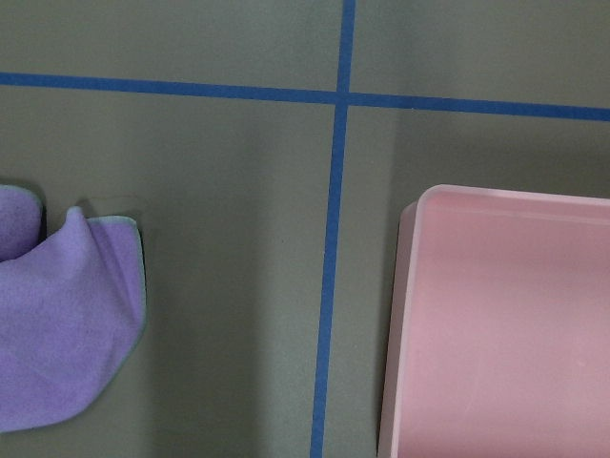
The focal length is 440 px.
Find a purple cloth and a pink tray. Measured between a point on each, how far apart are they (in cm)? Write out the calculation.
Purple cloth: at (72, 296), depth ≈ 31.6 cm
Pink tray: at (498, 369), depth ≈ 35.2 cm
Offset in the image plane ≈ 32.8 cm
Depth offset = 35.2 - 31.6 = 3.6 cm
Straight-line distance = √(offset in the image plane² + depth offset²) = √(32.8² + 3.6²) = 33.0 cm
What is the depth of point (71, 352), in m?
0.33
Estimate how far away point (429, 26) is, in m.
0.35
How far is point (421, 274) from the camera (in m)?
0.35
